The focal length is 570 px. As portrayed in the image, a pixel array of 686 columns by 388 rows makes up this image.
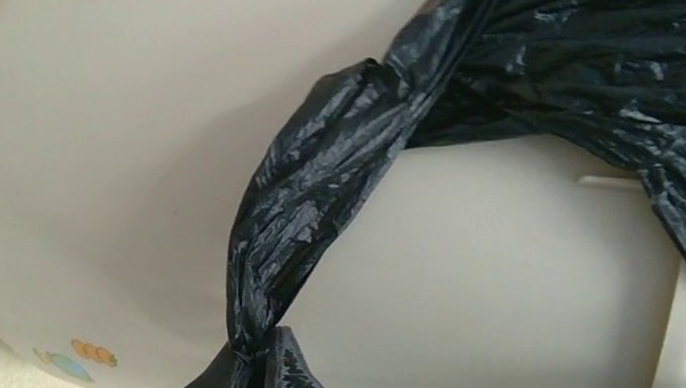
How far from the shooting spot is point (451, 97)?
131 millimetres

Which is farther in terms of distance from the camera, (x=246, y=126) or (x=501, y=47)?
(x=246, y=126)

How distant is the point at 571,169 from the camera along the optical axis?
0.127m

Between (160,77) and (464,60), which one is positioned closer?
(464,60)

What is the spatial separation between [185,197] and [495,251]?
8.3cm

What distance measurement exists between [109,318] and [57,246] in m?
0.028

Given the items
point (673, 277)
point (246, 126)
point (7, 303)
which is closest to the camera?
point (673, 277)

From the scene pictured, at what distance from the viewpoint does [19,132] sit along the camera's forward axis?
17.5cm

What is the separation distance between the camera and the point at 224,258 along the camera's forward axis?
0.154 m

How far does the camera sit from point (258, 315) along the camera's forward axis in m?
0.128

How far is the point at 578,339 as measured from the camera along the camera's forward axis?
0.419 feet

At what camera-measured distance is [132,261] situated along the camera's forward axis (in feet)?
0.541

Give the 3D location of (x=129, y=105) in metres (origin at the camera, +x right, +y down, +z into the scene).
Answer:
(-0.061, -0.025, 0.162)

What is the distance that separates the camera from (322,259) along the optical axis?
137mm

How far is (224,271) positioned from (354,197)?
0.049 meters

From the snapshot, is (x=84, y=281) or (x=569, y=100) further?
(x=84, y=281)

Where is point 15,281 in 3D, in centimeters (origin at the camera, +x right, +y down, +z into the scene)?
(-11.4, 3.0, 18.8)

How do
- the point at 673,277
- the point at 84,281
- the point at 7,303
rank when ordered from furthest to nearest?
the point at 7,303
the point at 84,281
the point at 673,277

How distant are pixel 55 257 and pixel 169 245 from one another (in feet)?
0.151

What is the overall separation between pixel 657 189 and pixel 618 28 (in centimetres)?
3.5

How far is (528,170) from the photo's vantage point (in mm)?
128

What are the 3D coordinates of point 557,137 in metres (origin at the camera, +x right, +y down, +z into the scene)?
(0.046, -0.012, 0.127)

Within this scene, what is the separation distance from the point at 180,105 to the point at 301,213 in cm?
5.5
